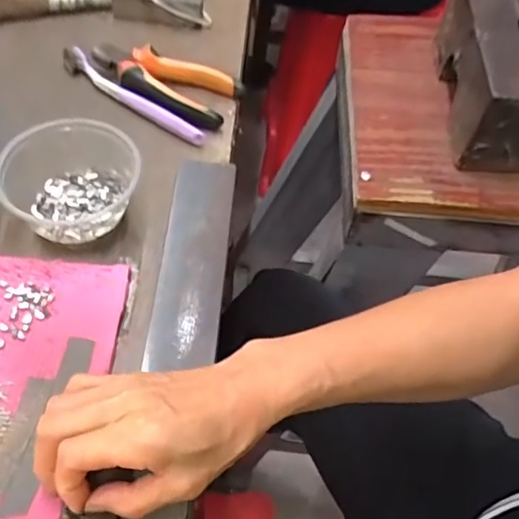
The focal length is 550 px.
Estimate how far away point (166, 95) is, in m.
0.507
